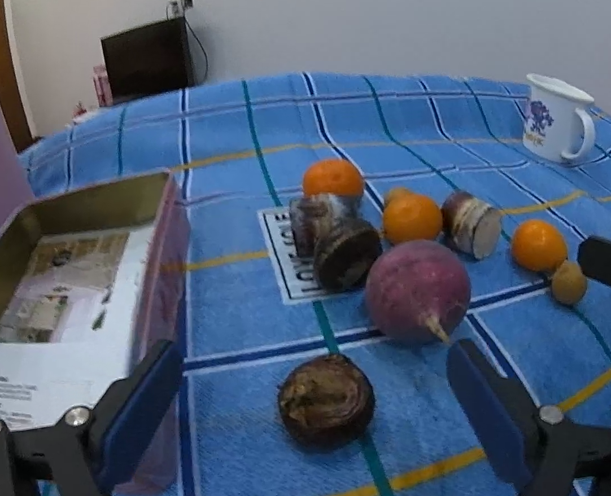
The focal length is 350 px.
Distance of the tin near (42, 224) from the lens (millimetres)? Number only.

235

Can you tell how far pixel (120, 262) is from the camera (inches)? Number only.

8.9

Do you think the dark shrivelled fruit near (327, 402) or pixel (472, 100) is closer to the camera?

dark shrivelled fruit near (327, 402)

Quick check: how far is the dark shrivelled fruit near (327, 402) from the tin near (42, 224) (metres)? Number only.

0.273

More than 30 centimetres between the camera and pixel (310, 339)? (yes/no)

No

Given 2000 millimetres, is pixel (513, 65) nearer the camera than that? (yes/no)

Yes

